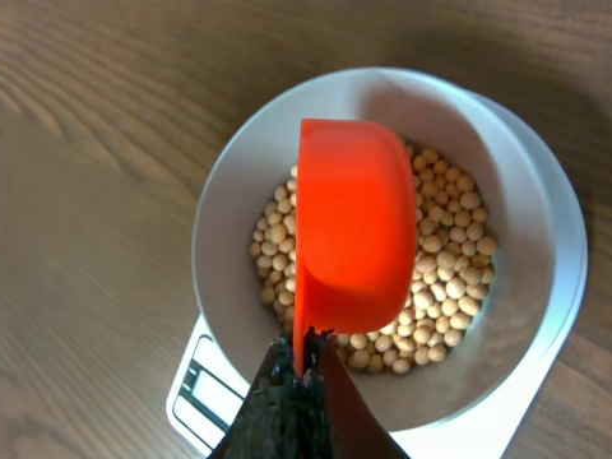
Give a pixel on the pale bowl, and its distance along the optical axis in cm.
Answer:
[523,255], 13.1 cm

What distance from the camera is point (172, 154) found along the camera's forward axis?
0.27 m

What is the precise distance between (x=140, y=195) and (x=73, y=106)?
4.26 inches

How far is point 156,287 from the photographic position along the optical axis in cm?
26.5

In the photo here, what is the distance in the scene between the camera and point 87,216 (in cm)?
29.6

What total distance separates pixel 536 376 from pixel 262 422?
0.474 ft

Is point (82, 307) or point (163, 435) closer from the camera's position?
point (163, 435)

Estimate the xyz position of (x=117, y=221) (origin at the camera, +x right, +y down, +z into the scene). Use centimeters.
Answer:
(-13.2, -0.6, 28.5)

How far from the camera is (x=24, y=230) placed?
0.32m

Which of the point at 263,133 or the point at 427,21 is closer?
the point at 263,133

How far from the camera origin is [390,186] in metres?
0.10

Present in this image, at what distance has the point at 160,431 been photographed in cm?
25.2

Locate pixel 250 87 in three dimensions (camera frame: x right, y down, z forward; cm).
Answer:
(-3.5, -8.9, 25.7)

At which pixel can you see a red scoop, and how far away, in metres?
(356, 218), 0.095 metres

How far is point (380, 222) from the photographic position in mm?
96

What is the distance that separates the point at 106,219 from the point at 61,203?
2.00 inches

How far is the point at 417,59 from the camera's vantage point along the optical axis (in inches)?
8.66

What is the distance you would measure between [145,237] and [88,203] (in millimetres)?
64

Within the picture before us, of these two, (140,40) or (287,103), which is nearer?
(287,103)
